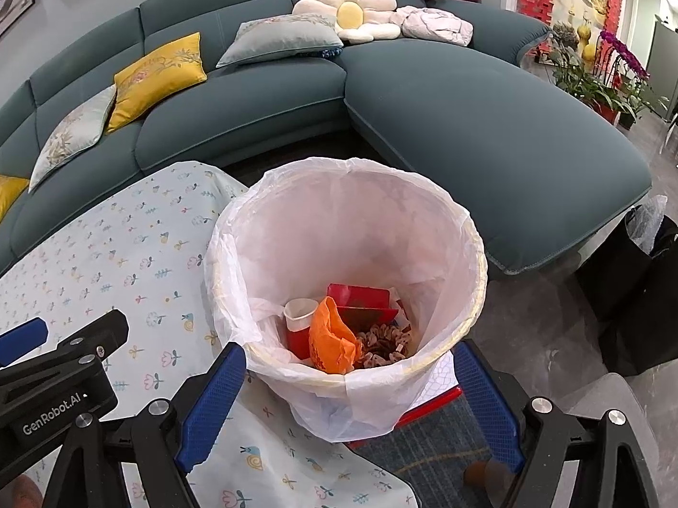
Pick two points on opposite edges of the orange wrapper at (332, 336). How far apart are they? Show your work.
True size ≈ 4.7 cm
Edge pixels: (309, 351), (348, 327)
Size in pixels = √((348 − 309)² + (351 − 327)²) = 46 px
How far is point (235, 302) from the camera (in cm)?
22.8
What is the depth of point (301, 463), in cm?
22.1
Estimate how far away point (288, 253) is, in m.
0.369
